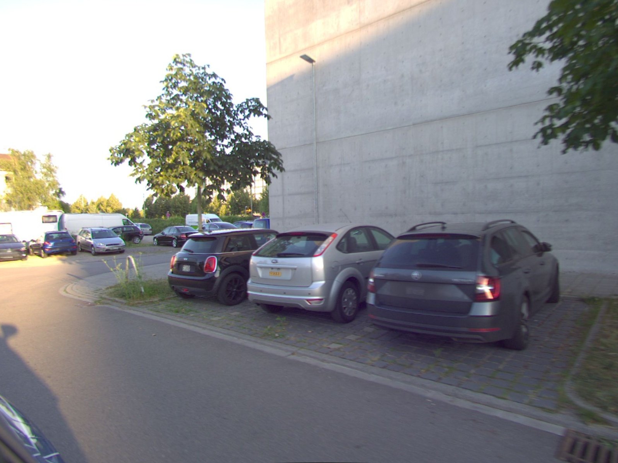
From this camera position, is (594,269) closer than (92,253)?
Yes

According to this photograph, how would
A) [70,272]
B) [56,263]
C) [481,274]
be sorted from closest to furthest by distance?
[481,274]
[70,272]
[56,263]

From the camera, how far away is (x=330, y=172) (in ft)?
45.2

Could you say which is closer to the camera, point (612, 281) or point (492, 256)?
point (492, 256)

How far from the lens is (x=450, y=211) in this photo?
10941mm

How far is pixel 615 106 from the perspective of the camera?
12.8ft

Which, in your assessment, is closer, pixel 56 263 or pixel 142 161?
pixel 142 161

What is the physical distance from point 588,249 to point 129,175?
35.6ft

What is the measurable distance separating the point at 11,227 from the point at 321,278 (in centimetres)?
2701

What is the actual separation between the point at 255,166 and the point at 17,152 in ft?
190

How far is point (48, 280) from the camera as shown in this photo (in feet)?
43.3

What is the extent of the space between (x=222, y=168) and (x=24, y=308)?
494cm

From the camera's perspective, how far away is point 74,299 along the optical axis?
918 centimetres

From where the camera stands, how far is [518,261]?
4.39 metres

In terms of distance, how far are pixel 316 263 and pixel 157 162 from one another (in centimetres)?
556

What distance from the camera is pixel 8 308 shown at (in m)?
8.18

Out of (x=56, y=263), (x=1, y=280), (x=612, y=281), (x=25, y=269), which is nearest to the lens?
(x=612, y=281)

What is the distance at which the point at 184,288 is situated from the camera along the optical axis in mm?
7662

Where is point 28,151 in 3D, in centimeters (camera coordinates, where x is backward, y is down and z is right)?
(-5260, -1027, -3700)

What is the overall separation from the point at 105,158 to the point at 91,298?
3226mm

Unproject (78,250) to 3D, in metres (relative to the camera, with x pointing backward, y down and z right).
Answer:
(-24.98, 1.15, -14.49)

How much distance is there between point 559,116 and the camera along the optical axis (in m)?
3.85

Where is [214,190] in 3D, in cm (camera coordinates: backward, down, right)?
(-918, -95, -220)
